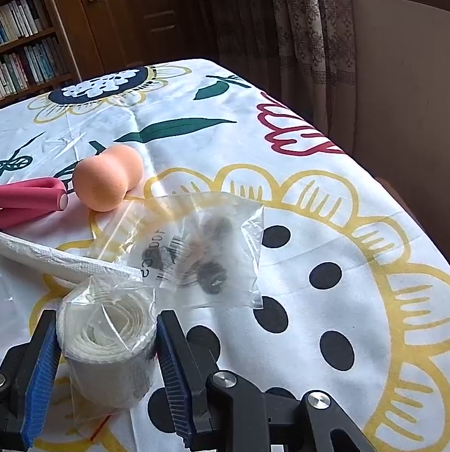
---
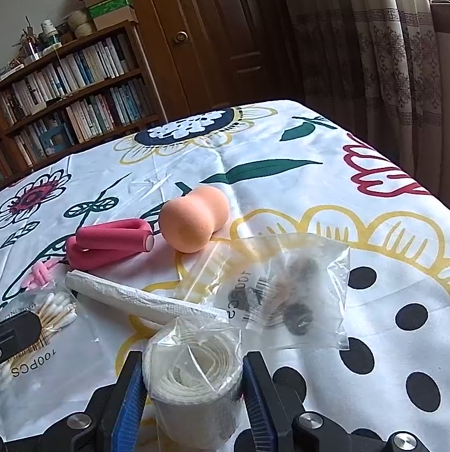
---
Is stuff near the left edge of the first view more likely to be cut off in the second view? No.
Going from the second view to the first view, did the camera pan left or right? Right.
